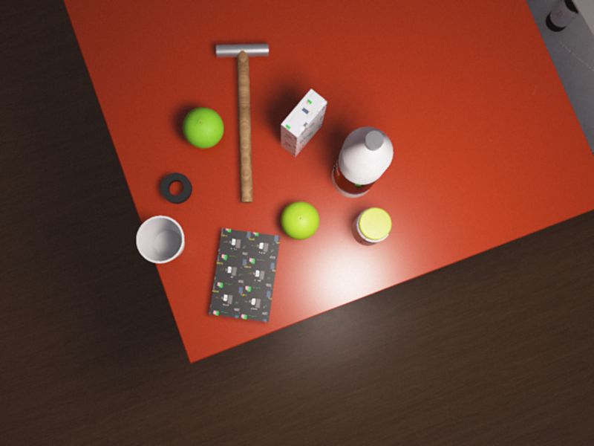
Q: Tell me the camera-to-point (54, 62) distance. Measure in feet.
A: 7.0
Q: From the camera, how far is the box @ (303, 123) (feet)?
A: 3.8
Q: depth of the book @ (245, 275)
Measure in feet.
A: 4.2
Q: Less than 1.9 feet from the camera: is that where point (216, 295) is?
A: no
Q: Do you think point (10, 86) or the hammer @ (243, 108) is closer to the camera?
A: hammer @ (243, 108)
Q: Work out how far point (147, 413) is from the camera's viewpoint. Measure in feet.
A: 6.6
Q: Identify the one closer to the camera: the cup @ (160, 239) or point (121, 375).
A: cup @ (160, 239)
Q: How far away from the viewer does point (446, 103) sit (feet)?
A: 4.4
